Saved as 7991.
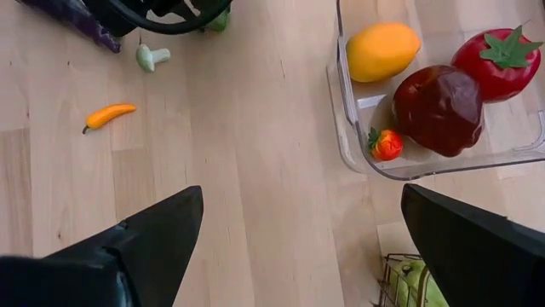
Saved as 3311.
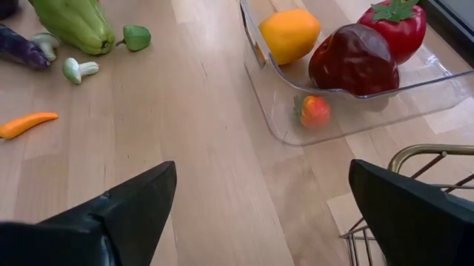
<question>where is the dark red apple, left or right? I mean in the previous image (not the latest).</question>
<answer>Right.</answer>
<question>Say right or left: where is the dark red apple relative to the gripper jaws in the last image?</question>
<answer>Right.</answer>
